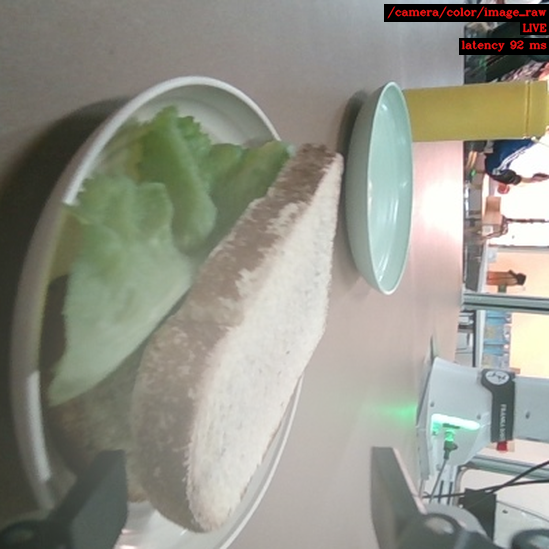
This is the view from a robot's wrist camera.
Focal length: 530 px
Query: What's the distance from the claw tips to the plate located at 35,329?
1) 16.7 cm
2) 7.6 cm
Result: 2
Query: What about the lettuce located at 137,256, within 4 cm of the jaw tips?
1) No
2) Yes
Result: 1
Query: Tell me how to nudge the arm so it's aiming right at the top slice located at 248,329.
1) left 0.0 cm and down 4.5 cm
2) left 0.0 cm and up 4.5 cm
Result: 2
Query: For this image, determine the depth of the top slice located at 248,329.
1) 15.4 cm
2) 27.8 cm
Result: 1
